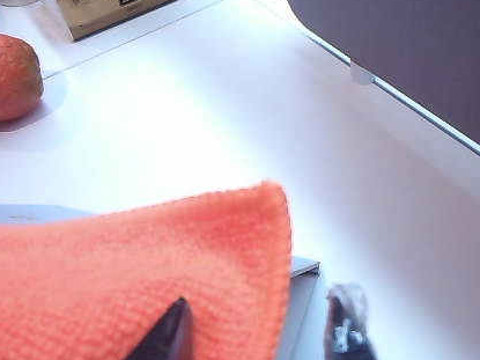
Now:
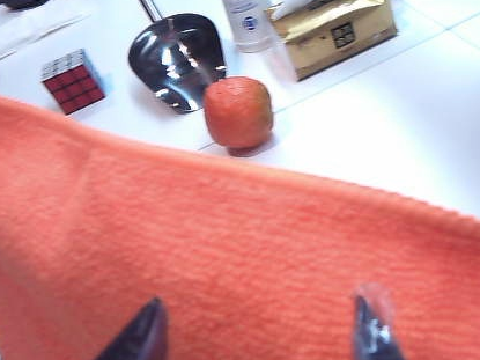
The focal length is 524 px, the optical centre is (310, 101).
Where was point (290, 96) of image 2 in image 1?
[64, 59]
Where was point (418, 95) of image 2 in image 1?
[212, 58]
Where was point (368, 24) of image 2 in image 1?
out of view
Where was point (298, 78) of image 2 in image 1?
[74, 37]
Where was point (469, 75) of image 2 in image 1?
[263, 39]
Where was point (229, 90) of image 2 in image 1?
out of view
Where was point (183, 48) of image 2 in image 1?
out of view
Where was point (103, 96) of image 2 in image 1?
out of view
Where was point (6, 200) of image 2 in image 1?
out of view
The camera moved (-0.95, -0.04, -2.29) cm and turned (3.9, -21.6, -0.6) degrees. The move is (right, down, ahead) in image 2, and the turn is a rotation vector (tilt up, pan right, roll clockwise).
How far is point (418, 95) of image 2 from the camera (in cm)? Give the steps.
Same point in image 1: (212, 58)
Lens distortion: small
Corrected for the turn = (212, 58) rotated by (-3.9, 21.6, 0.6) degrees = (412, 94)
Disparity in x = 412 - 418 = -6 px, too small to triangulate
Depth ~ 52.8 cm
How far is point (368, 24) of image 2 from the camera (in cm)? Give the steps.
Same point in image 1: out of view, so can't triangulate
Depth ~ 60.5 cm
